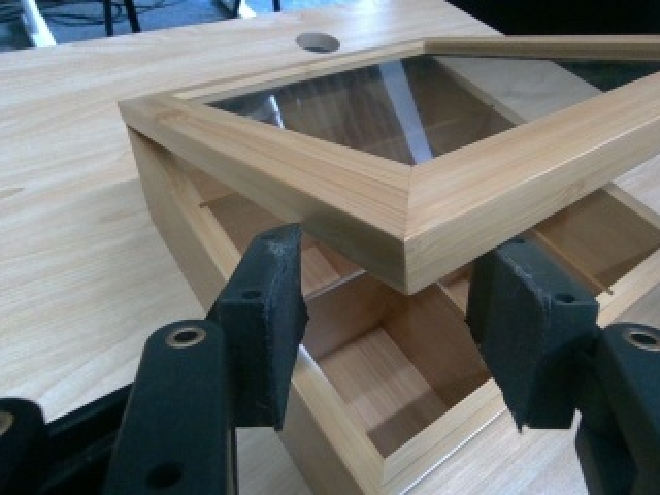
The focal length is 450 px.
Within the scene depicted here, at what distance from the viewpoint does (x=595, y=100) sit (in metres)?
0.155

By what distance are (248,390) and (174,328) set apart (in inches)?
0.67

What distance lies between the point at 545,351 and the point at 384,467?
94mm

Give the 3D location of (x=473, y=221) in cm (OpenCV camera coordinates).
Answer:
(2.9, -0.5, 9.0)

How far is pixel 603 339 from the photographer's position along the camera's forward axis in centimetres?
6.6

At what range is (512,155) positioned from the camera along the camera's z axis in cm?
10.9

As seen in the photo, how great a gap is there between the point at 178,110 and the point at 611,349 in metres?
0.204

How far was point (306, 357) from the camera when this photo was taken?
16.8cm

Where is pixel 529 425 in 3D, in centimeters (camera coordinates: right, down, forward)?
(3.5, 3.1, 7.7)

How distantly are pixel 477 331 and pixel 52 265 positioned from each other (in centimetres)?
26.5

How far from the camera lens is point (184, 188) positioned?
0.220 meters

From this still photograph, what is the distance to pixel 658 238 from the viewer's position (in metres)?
0.240

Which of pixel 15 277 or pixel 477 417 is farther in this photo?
pixel 15 277

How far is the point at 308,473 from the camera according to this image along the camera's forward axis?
0.196 meters

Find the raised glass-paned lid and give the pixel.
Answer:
(446, 196)

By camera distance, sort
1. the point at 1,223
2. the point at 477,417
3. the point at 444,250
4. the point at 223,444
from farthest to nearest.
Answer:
the point at 1,223
the point at 477,417
the point at 444,250
the point at 223,444

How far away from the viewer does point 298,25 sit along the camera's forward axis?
20.67 inches

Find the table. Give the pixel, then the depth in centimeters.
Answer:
(21, 207), 30.0 centimeters

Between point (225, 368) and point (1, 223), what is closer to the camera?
point (225, 368)
